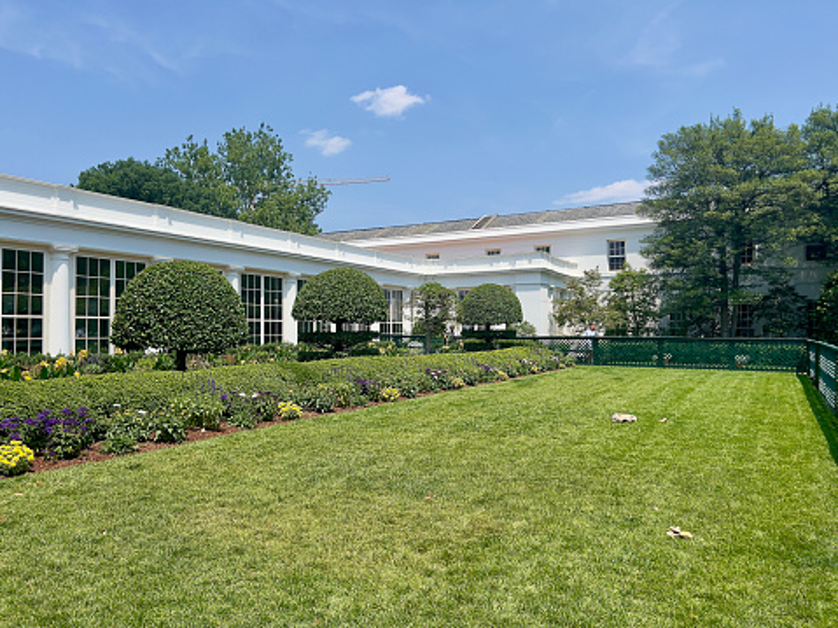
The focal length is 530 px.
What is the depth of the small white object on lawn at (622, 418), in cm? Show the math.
Opposite edges: (611, 417), (637, 419)
True size ~ 38.9 cm
Size in the image = sqrt((637 - 611)**2 + (419 - 417)**2) = 26 px
Distance from the camera = focal length * true size / size in the image = 530 * 38.9 / 26 = 793.0 cm
